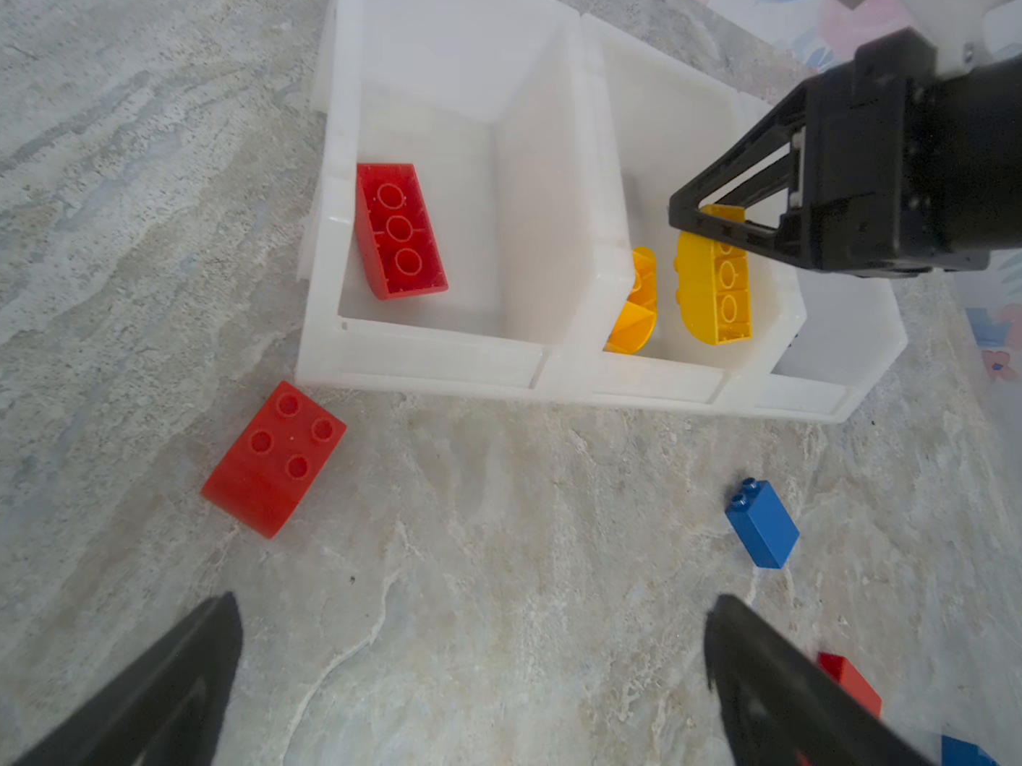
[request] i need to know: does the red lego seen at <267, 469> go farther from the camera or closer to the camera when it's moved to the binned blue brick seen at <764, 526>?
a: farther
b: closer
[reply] a
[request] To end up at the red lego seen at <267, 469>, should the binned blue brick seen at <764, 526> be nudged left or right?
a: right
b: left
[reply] b
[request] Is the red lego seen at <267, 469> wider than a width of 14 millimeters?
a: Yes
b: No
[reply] a
